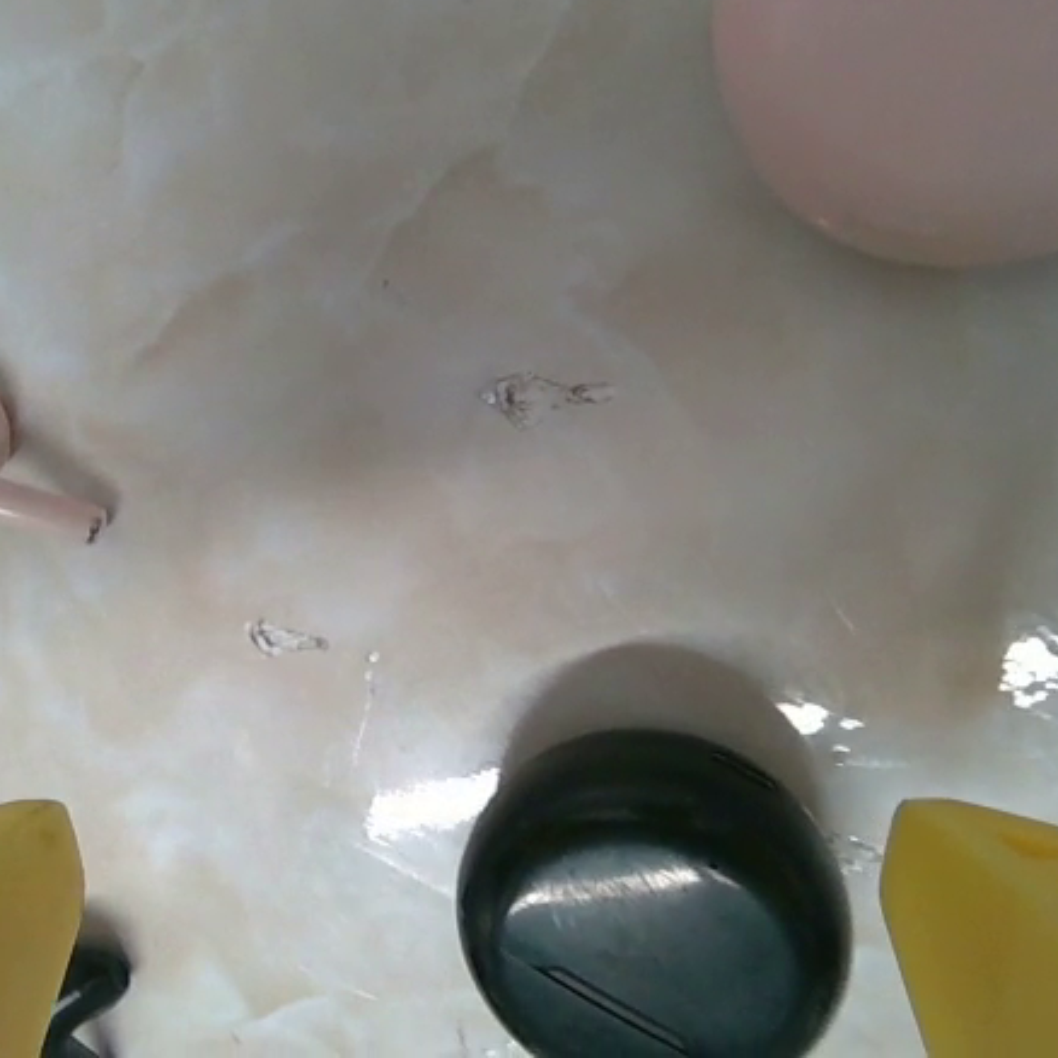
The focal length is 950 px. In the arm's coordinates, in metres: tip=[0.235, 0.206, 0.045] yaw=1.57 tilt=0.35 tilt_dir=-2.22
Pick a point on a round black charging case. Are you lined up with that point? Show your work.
Round black charging case: at (655, 899)
Going straight down, the gripper lands at: (557, 685)
Error right in the picture ≈ 0.016 m
Error up in the picture ≈ -0.018 m
Picture right, in the arm's axes = (cos(yaw), sin(yaw)) = (cos(1.57), sin(1.57)) = (0.001, 1.000)
Picture up, in the arm's axes = (-sin(yaw), cos(yaw)) = (-1.000, 0.001)
Move = error right × picture right + error up × picture up = 0.016 × (0.001, 1.000) + (-0.018) × (-1.000, 0.001) = (0.018, 0.016) m
Target = tip + move = (0.235, 0.206) + (0.018, 0.016) = (0.253, 0.222) m
Length of the move = √(0.018² + 0.016²) = 0.024 m
Lined up (within 0.02 m)? 0.024 ≥ 0.02, so no
